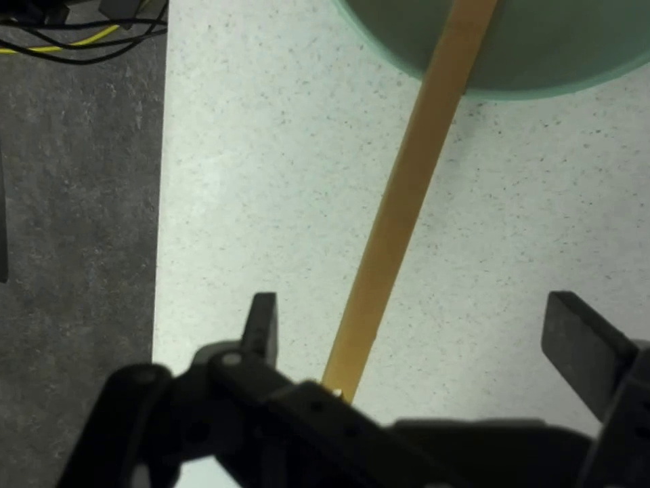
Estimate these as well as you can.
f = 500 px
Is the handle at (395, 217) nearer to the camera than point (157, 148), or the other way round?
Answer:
Should be the handle at (395, 217).
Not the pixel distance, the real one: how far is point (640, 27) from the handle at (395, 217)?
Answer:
Around 0.126 m, point to point.
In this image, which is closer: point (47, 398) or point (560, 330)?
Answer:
Point (560, 330) is the nearer one.
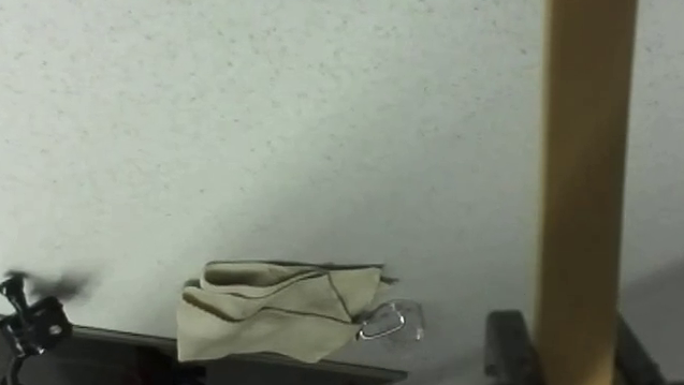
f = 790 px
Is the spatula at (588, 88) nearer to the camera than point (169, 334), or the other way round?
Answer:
Should be the spatula at (588, 88).
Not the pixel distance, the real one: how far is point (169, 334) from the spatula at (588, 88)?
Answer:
Around 0.632 m, point to point.
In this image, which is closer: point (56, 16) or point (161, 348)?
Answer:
Point (56, 16) is the nearer one.
